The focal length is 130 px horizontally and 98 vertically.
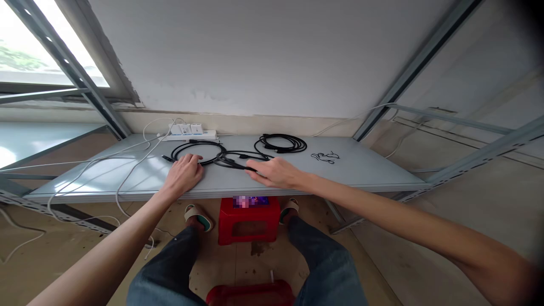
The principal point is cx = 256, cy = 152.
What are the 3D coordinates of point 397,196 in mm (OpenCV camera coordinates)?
(557, 229, 531)

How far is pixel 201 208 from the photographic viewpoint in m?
0.988

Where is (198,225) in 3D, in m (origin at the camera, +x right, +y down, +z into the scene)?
(-0.364, 0.605, 0.846)

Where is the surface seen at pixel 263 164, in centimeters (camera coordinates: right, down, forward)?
(1.3, 3.1, 25.8)

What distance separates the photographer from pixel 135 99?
0.530 meters

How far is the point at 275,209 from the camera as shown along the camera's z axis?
2.099 ft

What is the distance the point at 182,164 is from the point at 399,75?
0.858 m

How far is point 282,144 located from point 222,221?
543mm

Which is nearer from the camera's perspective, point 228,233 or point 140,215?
point 140,215

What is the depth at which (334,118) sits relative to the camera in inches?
25.63

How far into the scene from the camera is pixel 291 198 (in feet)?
3.411

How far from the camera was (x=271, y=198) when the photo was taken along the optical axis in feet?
2.097

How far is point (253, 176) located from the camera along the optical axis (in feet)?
0.897

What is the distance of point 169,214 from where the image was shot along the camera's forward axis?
0.999m

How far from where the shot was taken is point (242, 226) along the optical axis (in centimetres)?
92.4

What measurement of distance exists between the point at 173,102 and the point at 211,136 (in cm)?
22.7

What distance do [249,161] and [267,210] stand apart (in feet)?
1.667

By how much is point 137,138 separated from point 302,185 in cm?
73.2

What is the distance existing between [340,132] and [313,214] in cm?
87.5

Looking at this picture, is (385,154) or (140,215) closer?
(140,215)
